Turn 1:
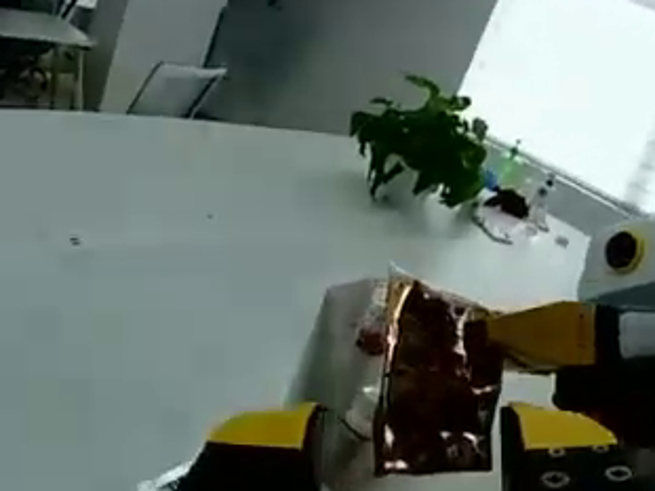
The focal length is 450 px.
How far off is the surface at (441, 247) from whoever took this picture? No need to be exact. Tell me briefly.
Close to 1.0 m.
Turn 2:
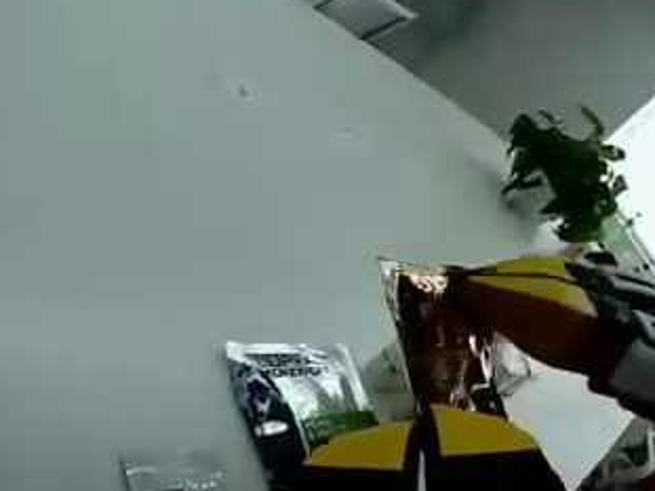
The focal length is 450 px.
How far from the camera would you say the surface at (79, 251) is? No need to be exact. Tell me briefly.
Somewhere near 0.3 m.
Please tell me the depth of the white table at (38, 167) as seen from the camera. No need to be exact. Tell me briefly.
That's 0.3 m.
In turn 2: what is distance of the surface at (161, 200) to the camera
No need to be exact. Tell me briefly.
0.4 m.
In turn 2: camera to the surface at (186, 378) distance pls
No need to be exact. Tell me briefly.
About 0.3 m from the camera.
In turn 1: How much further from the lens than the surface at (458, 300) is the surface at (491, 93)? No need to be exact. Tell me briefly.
Something like 2.3 m.
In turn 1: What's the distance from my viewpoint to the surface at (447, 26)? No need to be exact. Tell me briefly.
Maybe 2.5 m.
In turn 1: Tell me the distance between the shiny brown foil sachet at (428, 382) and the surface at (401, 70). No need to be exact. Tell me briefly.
Just about 2.8 m.
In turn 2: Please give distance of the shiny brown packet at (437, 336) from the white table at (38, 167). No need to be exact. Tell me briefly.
About 0.3 m.
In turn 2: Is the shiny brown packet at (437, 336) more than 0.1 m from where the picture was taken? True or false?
true
